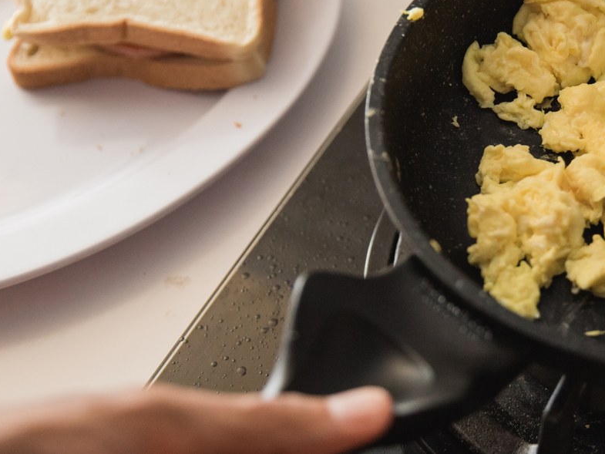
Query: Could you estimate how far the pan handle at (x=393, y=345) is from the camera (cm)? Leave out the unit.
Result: 30.8
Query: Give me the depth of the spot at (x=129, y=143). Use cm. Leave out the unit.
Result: 45.9
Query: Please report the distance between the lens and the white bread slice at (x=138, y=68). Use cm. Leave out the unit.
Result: 47.6
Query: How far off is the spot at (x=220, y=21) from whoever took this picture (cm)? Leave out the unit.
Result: 47.0
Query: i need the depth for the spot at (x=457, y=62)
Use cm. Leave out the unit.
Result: 44.1
